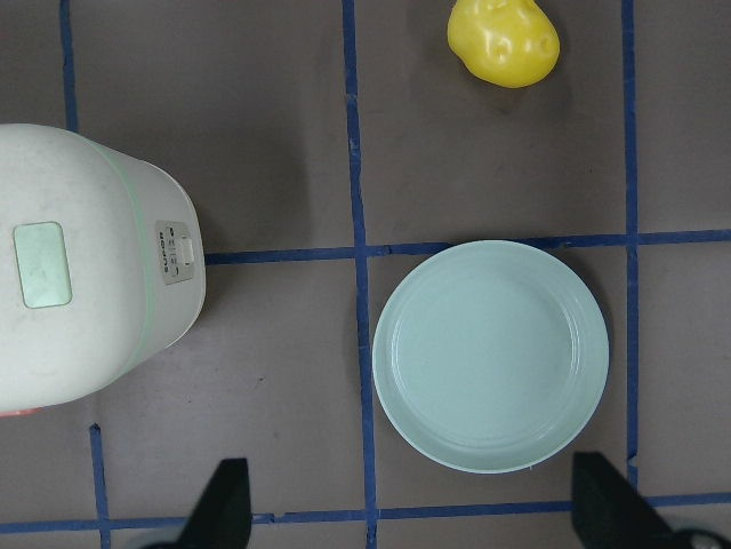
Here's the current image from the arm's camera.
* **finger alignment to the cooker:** 169 millimeters left / 40 millimeters up
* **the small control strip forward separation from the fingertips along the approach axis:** 210 millimeters
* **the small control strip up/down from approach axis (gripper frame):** 53 millimeters up
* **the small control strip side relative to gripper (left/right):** Left
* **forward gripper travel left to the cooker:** 133 millimeters
